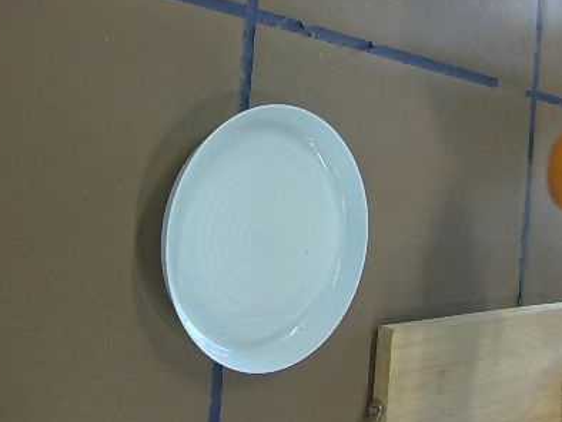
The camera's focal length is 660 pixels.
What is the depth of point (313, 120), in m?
0.486
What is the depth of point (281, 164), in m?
0.486
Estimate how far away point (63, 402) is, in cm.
38.5
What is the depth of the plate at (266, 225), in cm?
46.1
